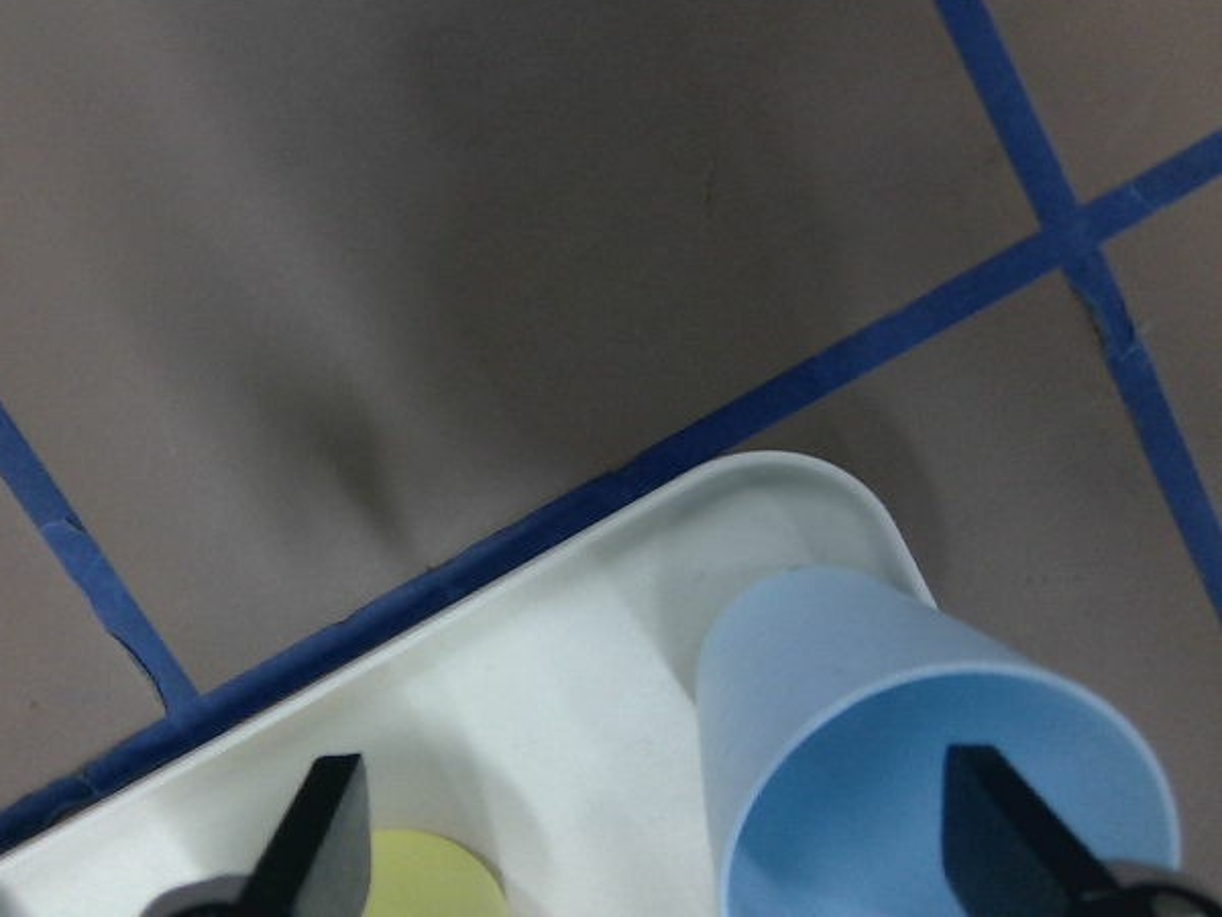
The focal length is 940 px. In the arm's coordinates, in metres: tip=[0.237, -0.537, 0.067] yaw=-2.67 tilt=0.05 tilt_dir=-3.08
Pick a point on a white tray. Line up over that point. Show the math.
White tray: at (591, 634)
Where the gripper would land: (614, 626)
Gap right in the image ≈ -0.005 m
Gap up in the image ≈ -0.002 m
Image right, in the arm's axes = (cos(yaw), sin(yaw)) = (cos(-2.67), sin(-2.67)) = (-0.891, -0.454)
Image up, in the arm's axes = (-sin(yaw), cos(yaw)) = (0.454, -0.891)
Move = gap right * image right + gap up * image up = -0.005 * (-0.891, -0.454) + (-0.002) * (0.454, -0.891) = (0.004, 0.004) m
New position = tip + move = (0.237, -0.537) + (0.004, 0.004) = (0.241, -0.533) m
Length of the move = sqrt(0.004^2 + 0.004^2) = 0.006 m
Lined up to begin with (within 0.02 m)? 0.006 < 0.02, so yes
